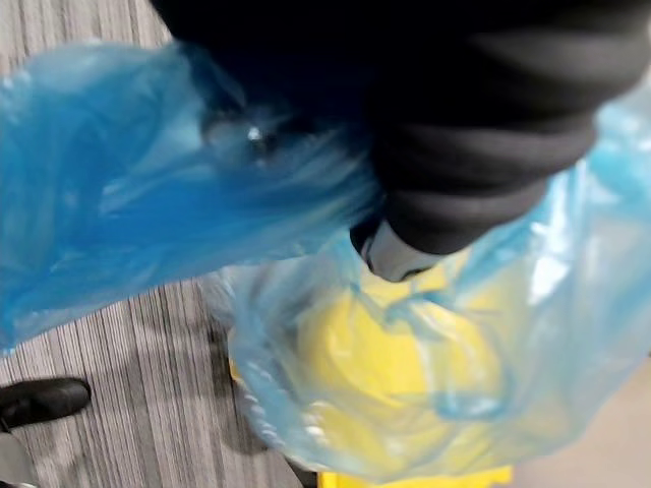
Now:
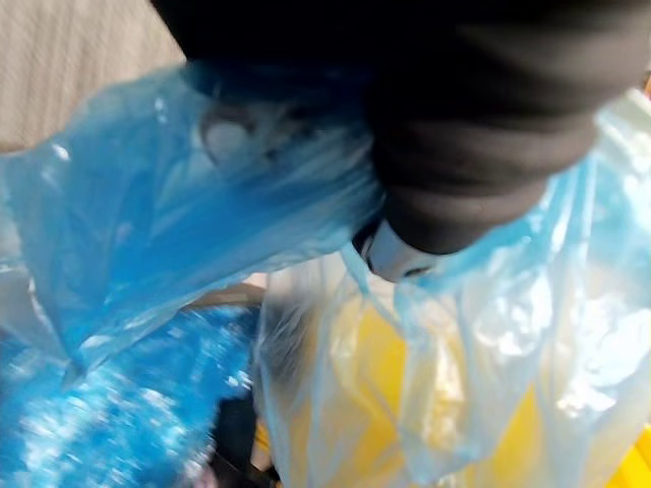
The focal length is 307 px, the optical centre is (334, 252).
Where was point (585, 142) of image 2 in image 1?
on the gripper
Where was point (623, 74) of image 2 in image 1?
on the gripper
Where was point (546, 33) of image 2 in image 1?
on the gripper
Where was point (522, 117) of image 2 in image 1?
on the gripper
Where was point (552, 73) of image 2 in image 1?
on the gripper
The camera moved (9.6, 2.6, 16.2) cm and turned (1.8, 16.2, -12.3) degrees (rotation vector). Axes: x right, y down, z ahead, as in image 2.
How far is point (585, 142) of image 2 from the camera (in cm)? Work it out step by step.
Match in image 1: it moves with the camera, so can't triangulate
Estimated depth ≈ 5.3 cm
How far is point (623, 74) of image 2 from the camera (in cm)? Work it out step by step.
Match in image 1: it moves with the camera, so can't triangulate
Estimated depth ≈ 4.3 cm
